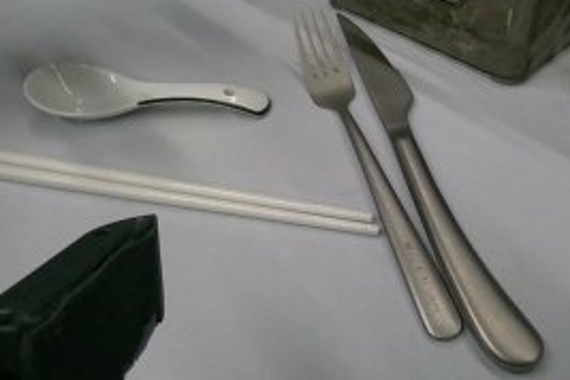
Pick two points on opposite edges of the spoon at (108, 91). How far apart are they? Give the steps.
Actual span ≈ 12.5 cm
Edges: (24, 91), (257, 91)
Span in the image = 257 - 24 = 233 px
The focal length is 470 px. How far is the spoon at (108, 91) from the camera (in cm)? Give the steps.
Distance from the camera = focal length × actual span / span in the image = 470 × 12.5 / 233 = 25.2 cm
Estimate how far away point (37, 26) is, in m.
0.353
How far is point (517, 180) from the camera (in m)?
0.190
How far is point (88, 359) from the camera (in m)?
0.063
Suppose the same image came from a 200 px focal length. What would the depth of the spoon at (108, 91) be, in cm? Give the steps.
Distance from the camera = focal length × actual span / span in the image = 200 × 12.5 / 233 = 10.7 cm
